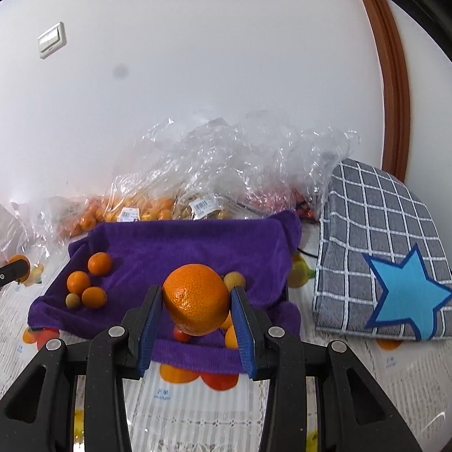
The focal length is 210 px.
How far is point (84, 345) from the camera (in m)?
0.071
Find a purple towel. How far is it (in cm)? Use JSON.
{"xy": [144, 251], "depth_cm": 35.6}
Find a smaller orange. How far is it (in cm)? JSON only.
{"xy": [77, 281], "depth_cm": 28.5}
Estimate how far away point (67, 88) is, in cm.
36.8
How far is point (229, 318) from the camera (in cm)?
20.3
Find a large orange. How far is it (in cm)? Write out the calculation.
Position in the image: (195, 292)
Edge pixels: (181, 266), (213, 331)
Apparent size = sqrt((213 - 181)**2 + (331 - 266)**2) = 72 px
Real size ~ 4.1 cm
Distance from the camera = focal length * real size / apparent size = 210 * 4.1 / 72 = 12.0 cm
